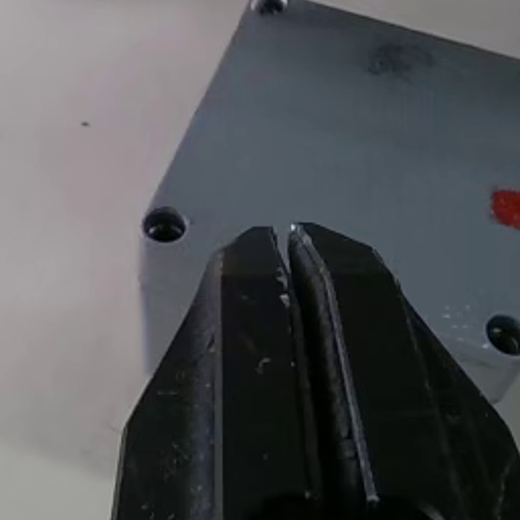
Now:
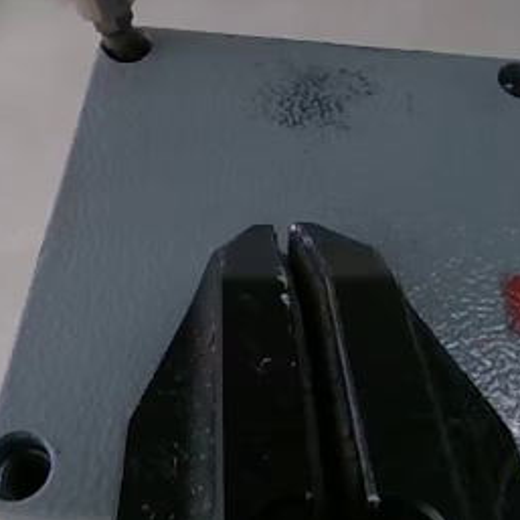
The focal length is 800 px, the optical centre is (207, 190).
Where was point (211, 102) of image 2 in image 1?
[320, 48]
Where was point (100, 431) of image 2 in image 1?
[219, 215]
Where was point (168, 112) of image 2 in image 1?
[291, 48]
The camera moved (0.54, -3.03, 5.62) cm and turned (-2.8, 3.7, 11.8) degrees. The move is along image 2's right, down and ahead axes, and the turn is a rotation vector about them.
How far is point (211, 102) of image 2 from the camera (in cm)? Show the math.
In image 1: (320, 48)
Lens distortion: small
With the camera's turn undone = (320, 48) rotated by (2.8, -3.7, -11.8) degrees = (233, -6)
Disparity in y = -6 − 102 = -108 px
Pixels from centre = -6 − 190 = -196 px
Depth = (focal length × move down − pixels from centre × move ahead) / disparity = (800 × (-3.03) − (-196) × 5.62) / (-108) = (-2424 − (-1101.52)) / (-108) = -1322.48 / (-108) = 12.2 cm
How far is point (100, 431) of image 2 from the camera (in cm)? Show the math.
In image 1: (219, 215)
Lens distortion: small
With the camera's turn undone = (219, 215) rotated by (2.8, -3.7, -11.8) degrees = (169, 178)
Disparity in y = 178 − 431 = -253 px
Pixels from centre = 178 − 190 = -12 px
Depth = (focal length × move down − pixels from centre × move ahead) / disparity = (800 × (-3.03) − (-12) × 5.62) / (-253) = (-2424 − (-67.44)) / (-253) = -2356.56 / (-253) = 9.3 cm
